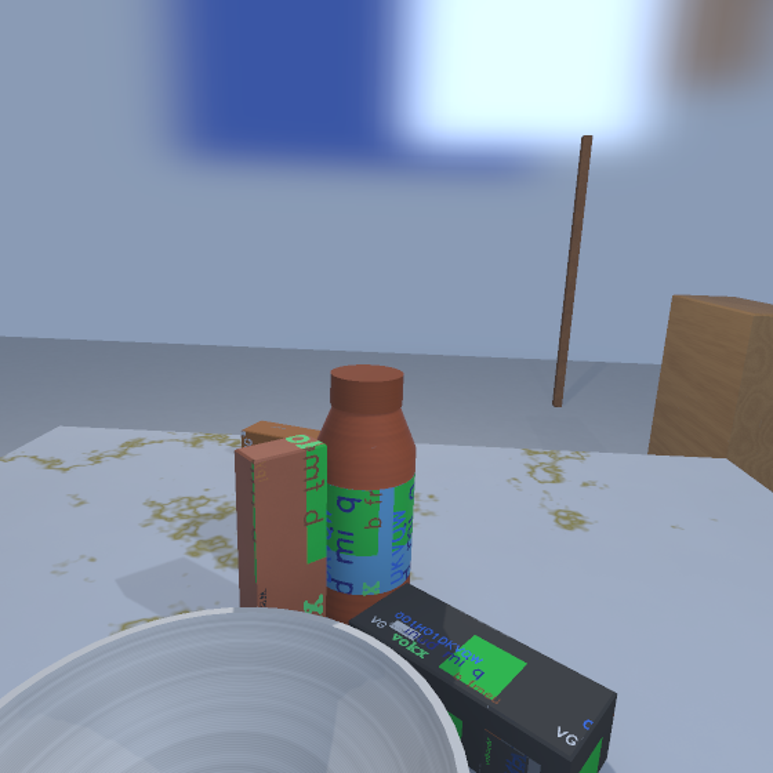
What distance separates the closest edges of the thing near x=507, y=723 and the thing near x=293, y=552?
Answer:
roughly 2.3 centimetres
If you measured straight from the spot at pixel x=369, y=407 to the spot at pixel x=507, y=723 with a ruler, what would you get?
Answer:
roughly 11.4 centimetres
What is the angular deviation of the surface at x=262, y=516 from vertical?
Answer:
roughly 0 degrees
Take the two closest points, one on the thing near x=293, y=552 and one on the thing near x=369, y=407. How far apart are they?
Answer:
roughly 0.8 centimetres
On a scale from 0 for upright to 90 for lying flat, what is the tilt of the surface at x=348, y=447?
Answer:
roughly 23 degrees
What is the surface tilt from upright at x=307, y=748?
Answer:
roughly 49 degrees
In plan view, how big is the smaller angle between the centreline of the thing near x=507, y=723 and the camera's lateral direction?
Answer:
roughly 42 degrees
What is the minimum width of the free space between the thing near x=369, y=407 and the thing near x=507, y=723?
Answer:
roughly 1.2 centimetres
